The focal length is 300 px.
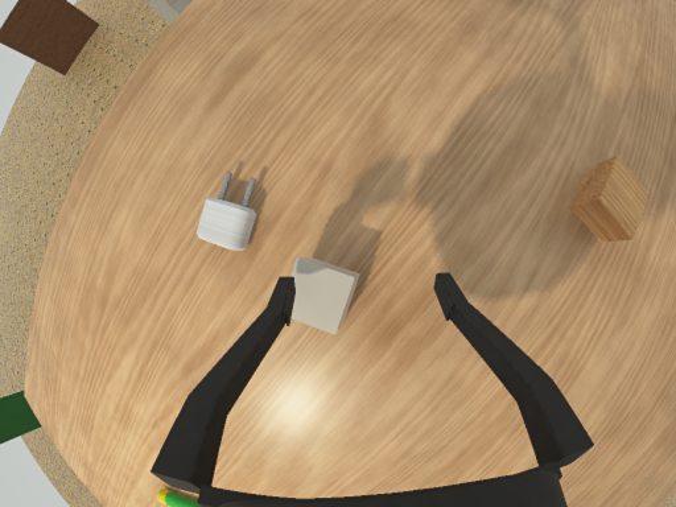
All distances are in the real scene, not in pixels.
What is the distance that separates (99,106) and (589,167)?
2323mm

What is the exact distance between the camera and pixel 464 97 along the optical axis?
0.170 m

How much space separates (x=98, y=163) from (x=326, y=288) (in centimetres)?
26.5

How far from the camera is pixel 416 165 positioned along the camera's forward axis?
17.6 cm

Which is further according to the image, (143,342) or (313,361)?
(143,342)

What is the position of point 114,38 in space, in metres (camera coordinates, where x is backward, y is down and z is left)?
(-1.398, -1.622, 1.692)

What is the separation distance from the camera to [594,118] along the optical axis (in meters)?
0.153

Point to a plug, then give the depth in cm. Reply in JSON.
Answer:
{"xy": [227, 219], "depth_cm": 17.2}

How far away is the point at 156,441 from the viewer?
0.208 metres

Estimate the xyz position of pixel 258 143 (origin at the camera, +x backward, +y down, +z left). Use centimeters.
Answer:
(-19.2, -7.6, 5.5)

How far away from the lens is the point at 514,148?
6.50 inches

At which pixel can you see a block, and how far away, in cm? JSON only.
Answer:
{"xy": [322, 293], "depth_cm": 15.2}

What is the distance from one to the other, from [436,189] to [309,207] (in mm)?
79

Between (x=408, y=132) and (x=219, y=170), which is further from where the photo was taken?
(x=219, y=170)

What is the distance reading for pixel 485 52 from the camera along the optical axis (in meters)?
0.167

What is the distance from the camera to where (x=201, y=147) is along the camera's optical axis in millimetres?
200

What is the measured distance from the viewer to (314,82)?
0.612ft

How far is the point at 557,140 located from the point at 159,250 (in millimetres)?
305
